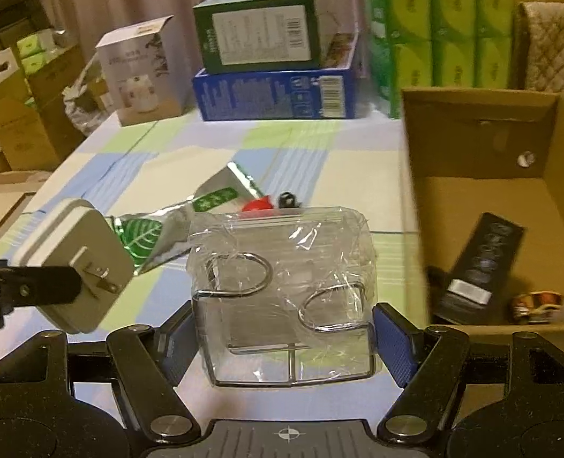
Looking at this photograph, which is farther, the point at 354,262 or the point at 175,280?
the point at 175,280

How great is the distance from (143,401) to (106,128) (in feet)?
2.667

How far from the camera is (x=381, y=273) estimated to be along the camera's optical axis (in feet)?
1.323

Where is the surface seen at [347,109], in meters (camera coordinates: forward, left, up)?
(0.632, -0.107, 0.196)

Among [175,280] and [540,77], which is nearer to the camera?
[175,280]

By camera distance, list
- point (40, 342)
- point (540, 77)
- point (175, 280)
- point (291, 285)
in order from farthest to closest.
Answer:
point (540, 77)
point (175, 280)
point (291, 285)
point (40, 342)

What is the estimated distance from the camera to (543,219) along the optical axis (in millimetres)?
416

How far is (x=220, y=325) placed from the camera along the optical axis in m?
0.132

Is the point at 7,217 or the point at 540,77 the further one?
the point at 7,217

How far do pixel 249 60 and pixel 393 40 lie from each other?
0.235 m

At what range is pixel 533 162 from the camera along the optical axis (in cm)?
45.6

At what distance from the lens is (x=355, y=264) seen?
140 mm

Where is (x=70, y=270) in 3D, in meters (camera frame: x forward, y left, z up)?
(0.188, 0.110, -0.022)

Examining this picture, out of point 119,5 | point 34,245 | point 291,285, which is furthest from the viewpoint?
point 119,5

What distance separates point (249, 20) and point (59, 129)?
0.973 meters

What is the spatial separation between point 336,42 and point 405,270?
0.510 meters

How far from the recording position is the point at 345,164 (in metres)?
0.554

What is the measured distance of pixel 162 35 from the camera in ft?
2.109

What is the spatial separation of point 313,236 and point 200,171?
1.576ft

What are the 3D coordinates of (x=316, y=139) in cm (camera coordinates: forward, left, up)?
(61.6, -5.4, 14.0)

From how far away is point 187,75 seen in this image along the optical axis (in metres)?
0.774

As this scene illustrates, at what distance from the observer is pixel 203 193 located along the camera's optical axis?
49.1 centimetres
